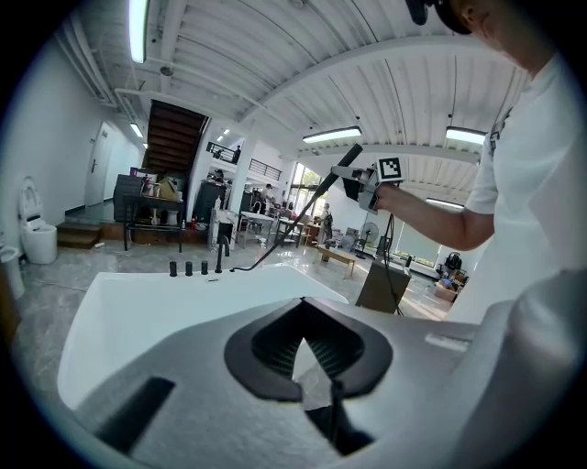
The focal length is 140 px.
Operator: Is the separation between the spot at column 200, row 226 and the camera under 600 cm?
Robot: Yes.
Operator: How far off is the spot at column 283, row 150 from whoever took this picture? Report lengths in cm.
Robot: ~346.4 cm.
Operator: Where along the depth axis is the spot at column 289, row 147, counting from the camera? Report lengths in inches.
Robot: ~139.7 in.
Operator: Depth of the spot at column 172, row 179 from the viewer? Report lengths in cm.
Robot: ~256.4 cm.
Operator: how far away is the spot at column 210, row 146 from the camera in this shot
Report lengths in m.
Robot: ~6.521 m.
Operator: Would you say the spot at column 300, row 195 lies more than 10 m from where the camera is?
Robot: No.
